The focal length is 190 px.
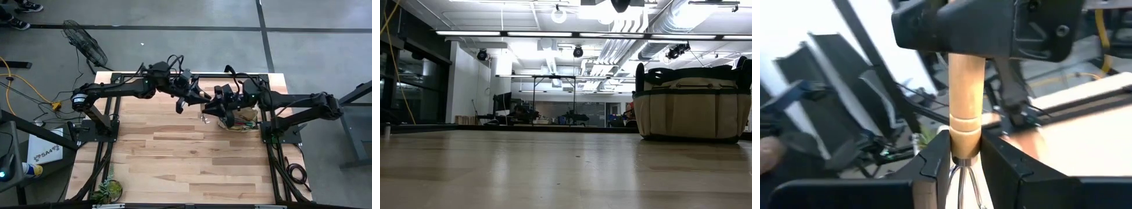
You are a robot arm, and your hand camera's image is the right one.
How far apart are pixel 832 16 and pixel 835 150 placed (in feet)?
7.012

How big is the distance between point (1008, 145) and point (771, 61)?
11.480 feet

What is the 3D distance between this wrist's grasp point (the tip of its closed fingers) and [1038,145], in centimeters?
52.9

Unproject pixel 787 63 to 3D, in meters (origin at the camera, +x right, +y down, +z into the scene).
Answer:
(-2.217, -0.551, 2.542)

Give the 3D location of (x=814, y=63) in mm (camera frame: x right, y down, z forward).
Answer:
(-1865, -568, 2584)

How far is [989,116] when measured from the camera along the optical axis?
0.799 m

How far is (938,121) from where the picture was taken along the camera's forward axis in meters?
0.681

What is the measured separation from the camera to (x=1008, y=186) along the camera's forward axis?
6.8 centimetres

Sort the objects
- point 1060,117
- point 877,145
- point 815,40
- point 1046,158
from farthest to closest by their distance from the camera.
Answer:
point 815,40 > point 877,145 > point 1060,117 > point 1046,158

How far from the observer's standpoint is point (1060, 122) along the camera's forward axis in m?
0.601

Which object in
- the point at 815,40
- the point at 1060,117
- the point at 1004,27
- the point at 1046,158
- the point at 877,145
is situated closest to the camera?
the point at 1004,27

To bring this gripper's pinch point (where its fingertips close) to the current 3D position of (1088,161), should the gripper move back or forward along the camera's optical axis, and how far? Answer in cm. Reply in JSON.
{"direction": "forward", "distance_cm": 34.2}

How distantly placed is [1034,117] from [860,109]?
7.799ft

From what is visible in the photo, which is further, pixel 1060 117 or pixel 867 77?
pixel 867 77

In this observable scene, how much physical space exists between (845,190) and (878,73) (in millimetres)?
646

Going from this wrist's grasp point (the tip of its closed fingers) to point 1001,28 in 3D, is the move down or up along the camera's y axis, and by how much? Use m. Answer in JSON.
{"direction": "up", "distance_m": 0.048}

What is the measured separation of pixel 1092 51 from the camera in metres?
2.813

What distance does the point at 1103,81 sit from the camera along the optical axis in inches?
26.39

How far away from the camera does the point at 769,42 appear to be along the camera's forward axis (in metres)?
2.481

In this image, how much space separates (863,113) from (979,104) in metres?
2.665

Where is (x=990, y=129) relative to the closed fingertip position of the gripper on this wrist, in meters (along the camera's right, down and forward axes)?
(0.138, 0.075, 0.593)

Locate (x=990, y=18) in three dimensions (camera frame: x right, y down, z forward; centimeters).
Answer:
(1.5, -3.2, 7.1)

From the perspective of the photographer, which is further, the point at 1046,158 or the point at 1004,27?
the point at 1046,158

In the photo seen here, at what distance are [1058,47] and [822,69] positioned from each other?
3161 mm

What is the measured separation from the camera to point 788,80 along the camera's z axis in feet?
8.454

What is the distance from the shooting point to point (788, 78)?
2.568 metres

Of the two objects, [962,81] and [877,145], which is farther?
[877,145]
